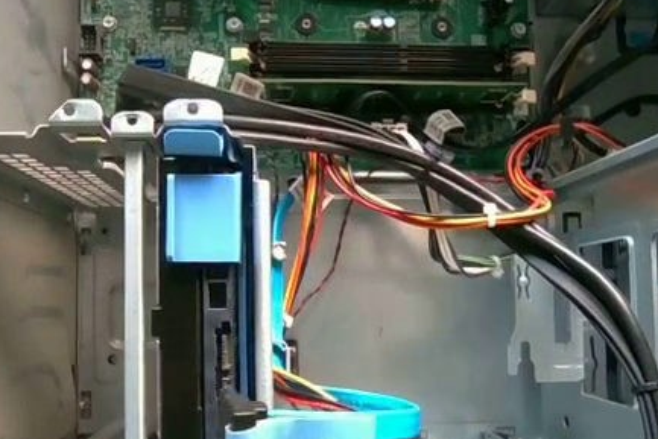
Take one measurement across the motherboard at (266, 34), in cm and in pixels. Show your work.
Physical size ≈ 24.2 cm
Edge pixels: (81, 34), (531, 34)
Apparent size = 531 − 81 = 450 px
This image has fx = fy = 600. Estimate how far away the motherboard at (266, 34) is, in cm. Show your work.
Depth = focal length × physical size ÷ apparent size = 600 × 24.2 ÷ 450 = 32.3 cm
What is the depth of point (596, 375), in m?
0.327
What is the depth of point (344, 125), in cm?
26.1
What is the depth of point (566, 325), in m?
0.282
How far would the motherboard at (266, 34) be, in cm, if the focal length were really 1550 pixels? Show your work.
Depth = focal length × physical size ÷ apparent size = 1550 × 24.2 ÷ 450 = 83.4 cm
